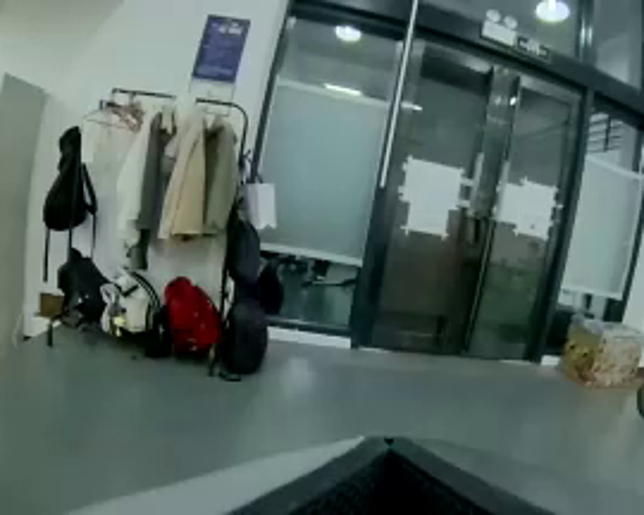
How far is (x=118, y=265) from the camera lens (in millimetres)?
2273

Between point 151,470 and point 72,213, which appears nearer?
point 151,470

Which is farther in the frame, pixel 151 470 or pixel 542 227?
pixel 542 227

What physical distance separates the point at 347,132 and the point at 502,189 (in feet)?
4.369

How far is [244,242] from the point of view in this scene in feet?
6.745

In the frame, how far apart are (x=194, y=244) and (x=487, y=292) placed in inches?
89.44

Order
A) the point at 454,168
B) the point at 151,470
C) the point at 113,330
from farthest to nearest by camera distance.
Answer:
the point at 454,168 > the point at 113,330 > the point at 151,470

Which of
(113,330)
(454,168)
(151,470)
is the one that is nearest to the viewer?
(151,470)

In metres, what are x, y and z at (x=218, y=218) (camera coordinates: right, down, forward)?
(-0.545, -0.205, 1.890)

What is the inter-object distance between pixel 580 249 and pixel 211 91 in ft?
10.723

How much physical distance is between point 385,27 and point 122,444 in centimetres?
307.1

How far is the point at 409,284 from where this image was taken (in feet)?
9.041

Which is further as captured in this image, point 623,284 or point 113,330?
point 623,284

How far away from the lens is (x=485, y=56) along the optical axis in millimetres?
2525

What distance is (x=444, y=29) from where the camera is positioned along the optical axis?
2.444m

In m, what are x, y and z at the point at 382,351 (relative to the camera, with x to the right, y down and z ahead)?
(0.467, 0.746, 2.755)

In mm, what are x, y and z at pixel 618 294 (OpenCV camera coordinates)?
(2904, 370, 2826)

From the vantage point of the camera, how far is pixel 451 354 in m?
2.832

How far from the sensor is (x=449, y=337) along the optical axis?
2.815 m

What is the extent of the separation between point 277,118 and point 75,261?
166.5 cm

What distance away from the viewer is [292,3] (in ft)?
8.050

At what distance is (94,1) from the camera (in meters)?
2.134

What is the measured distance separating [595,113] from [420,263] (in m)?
2.242
